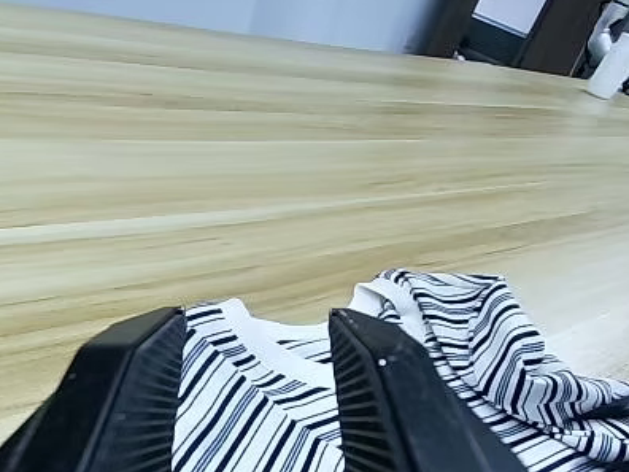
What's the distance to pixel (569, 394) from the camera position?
Approximately 28.2 centimeters

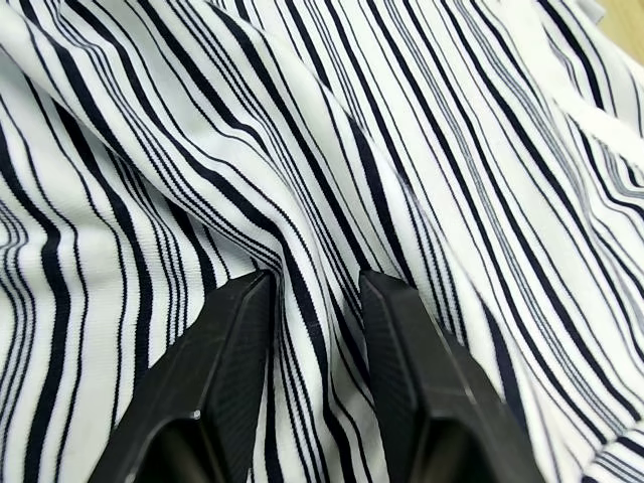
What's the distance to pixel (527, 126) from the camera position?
Approximately 11.9 centimeters

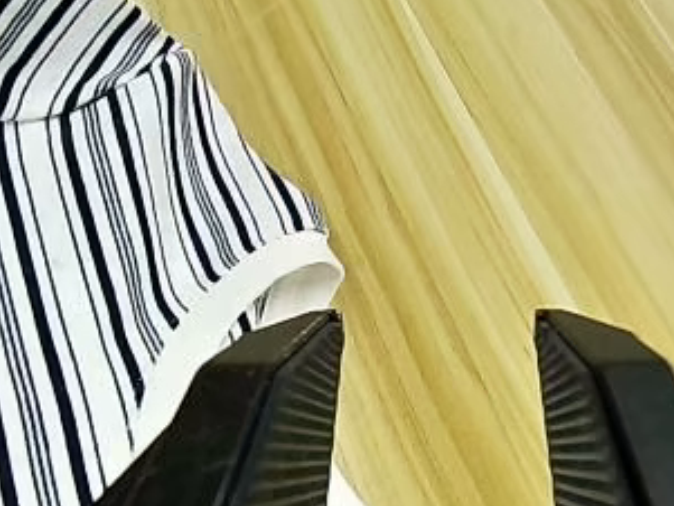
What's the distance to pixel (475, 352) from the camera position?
Approximately 27.1 centimeters

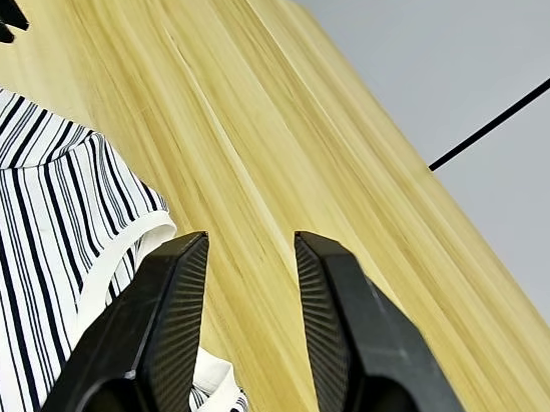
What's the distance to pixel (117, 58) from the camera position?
Approximately 34.1 centimeters

